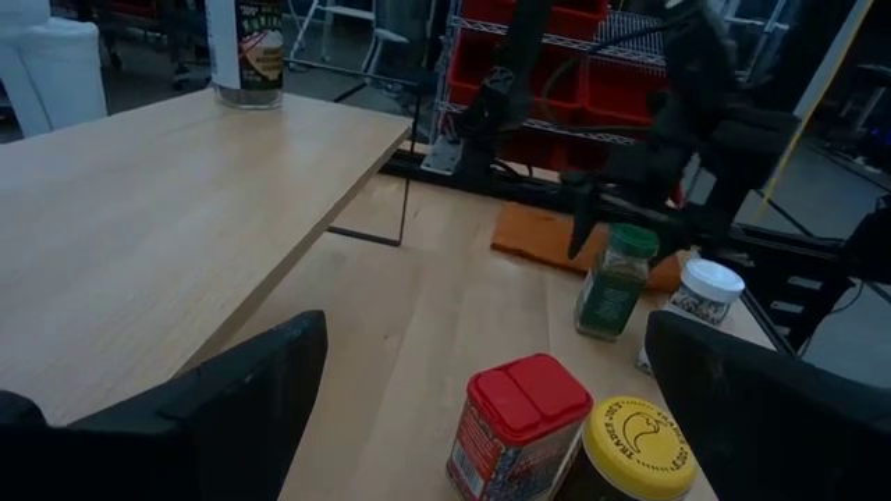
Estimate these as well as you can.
Query: A curtain is raised over the photo from its bottom edge. Which of the yellow lid or the green-lidded spice jar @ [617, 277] gets covered first?
Result: The yellow lid
Query: Taking the top-left corner as the origin, which would have the minimum y pixel coordinate, the green-lidded spice jar or the yellow lid?
Result: The green-lidded spice jar
